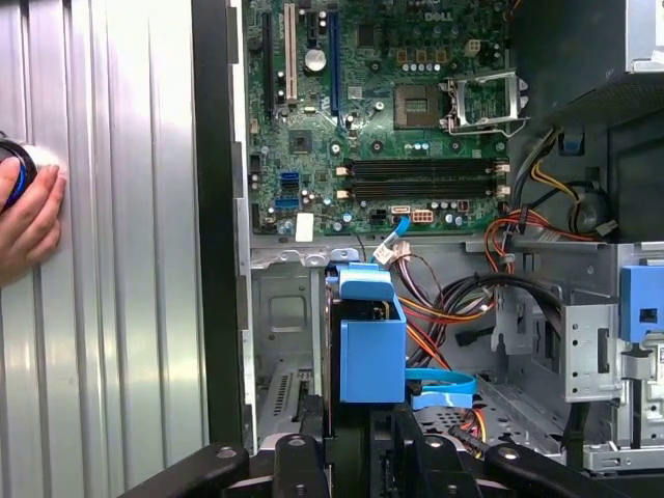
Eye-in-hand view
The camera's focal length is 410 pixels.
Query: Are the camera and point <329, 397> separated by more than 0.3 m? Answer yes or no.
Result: no
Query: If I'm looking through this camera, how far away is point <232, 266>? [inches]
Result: approximately 9.0 in
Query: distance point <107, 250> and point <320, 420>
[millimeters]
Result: approximately 349 mm
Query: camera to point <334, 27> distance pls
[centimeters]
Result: approximately 37.5 cm
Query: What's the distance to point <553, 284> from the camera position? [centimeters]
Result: approximately 31.8 cm
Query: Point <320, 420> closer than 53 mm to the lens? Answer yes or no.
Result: no
